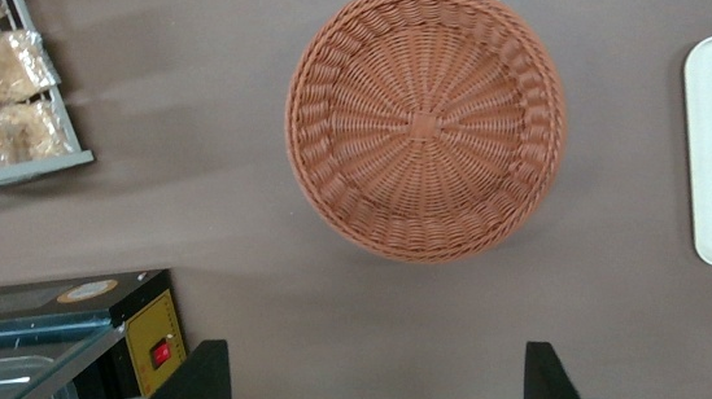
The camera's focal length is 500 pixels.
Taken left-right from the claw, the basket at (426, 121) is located 0.9in to the right.
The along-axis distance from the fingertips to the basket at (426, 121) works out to 16.4in.
